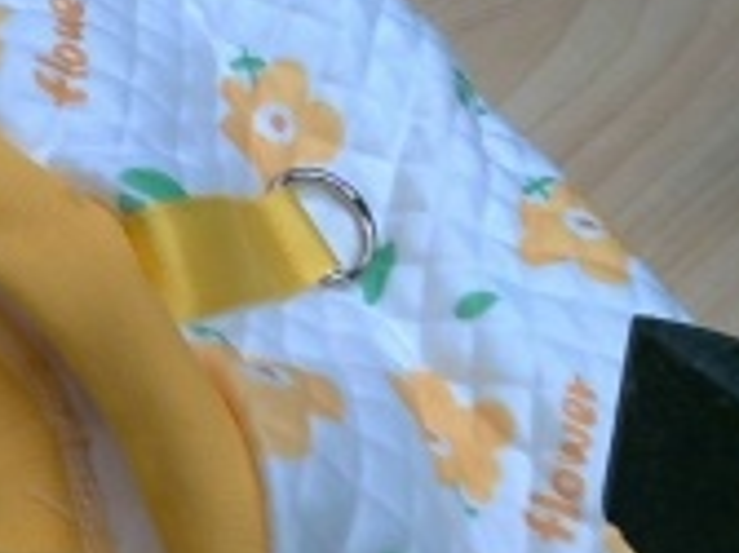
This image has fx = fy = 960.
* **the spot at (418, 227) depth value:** 19 cm
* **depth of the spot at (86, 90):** 15 cm
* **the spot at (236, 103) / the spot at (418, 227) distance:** 4 cm
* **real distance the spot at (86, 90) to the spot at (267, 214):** 4 cm
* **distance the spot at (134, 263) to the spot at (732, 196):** 18 cm
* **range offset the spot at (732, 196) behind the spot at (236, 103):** 8 cm
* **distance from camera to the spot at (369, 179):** 20 cm
